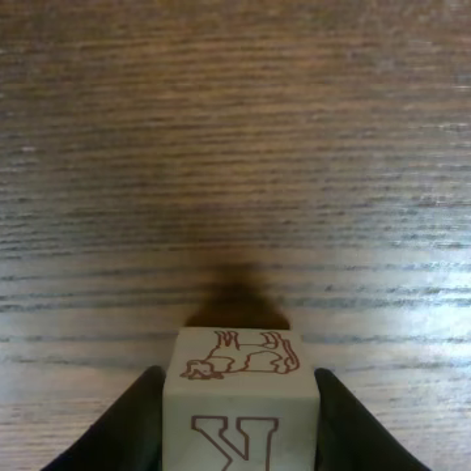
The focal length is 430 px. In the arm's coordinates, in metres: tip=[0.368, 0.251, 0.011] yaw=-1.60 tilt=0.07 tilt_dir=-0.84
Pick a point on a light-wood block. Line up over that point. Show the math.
Light-wood block: pixel (241, 419)
Where the gripper would land: (236, 389)
Gap right in the image ≈ 0.000 m
Gap up in the image ≈ 0.007 m, after correcting for the viewing angle (in raw pixels, the point is below the landing spot)
Image right, in the arm's axes = (cos(yaw), sin(yaw)) = (cos(-1.60), sin(-1.60)) = (-0.029, -1.000)
Image up, in the arm's axes = (-sin(yaw), cos(yaw)) = (1.000, -0.029)
Move = gap right × image right + gap up × image up = 0.000 × (-0.029, -1.000) + 0.007 × (1.000, -0.029) = (0.007, 0.000) m
New position = tip + move = (0.368, 0.251) + (0.007, 0.000) = (0.375, 0.251) m
Length of the move = √(0.007² + 0.000²) = 0.007 m
Already lined up (within 0.02 m)? 0.007 < 0.02, so yes
